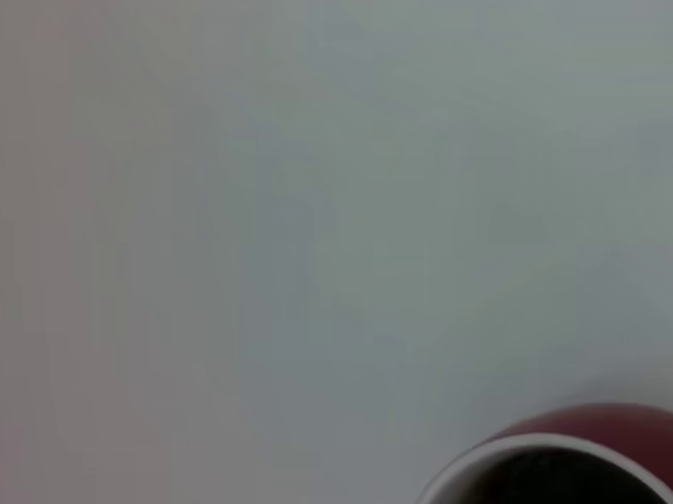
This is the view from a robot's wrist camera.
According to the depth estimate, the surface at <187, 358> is 0.396 metres from the camera.
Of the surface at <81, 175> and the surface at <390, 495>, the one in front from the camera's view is the surface at <390, 495>.
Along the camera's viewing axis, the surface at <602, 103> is 0.318 metres out.
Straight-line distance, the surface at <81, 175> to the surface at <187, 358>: 0.108 metres.
